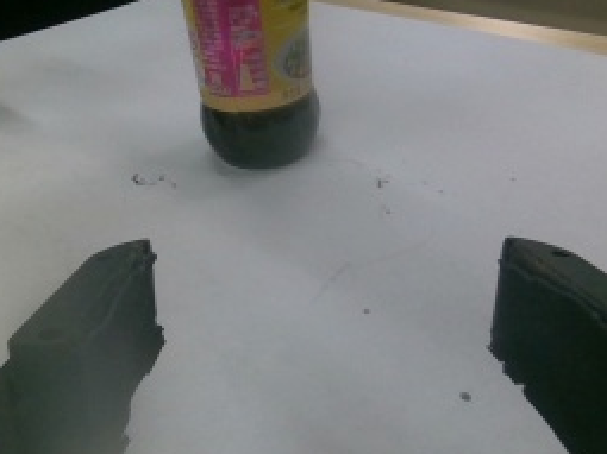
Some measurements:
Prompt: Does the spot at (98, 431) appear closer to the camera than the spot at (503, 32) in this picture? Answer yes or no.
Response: yes

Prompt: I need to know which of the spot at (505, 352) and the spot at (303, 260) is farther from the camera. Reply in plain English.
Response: Of the spot at (505, 352) and the spot at (303, 260), the more remote from the camera is the spot at (303, 260).

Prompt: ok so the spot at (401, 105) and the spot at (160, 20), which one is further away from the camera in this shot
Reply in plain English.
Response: From the camera's viewpoint, the farther of the spot at (401, 105) and the spot at (160, 20) is the spot at (160, 20).

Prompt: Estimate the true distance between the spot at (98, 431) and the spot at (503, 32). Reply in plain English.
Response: Measured in 3D, the distance from the spot at (98, 431) to the spot at (503, 32) is 50.8 centimeters.

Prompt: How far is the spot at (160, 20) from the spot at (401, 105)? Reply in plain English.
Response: The vector from the spot at (160, 20) to the spot at (401, 105) has a length of 32.5 centimeters.

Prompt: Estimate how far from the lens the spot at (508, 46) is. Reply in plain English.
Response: The image puts the spot at (508, 46) at a depth of 39.4 centimeters.

